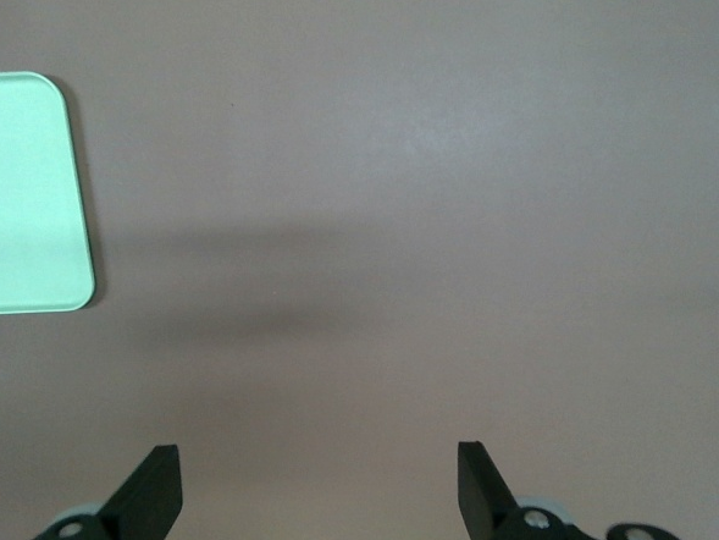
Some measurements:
How much is the distance from the tray seen at (x=11, y=192) to the spot at pixel (x=668, y=297)? (in cm) A rough figure will do. 77 cm.
Please tell me the depth of the spot at pixel (x=668, y=297) as seen from the camera. (in cm) A rough figure will do. 56 cm.
How far away does the spot at pixel (x=610, y=445) sit from the point where this was shot? (in cm) A rough figure will do. 60 cm.
What distance is the spot at pixel (x=48, y=297) from the camera at? (in cm) A rough figure will do. 55 cm.
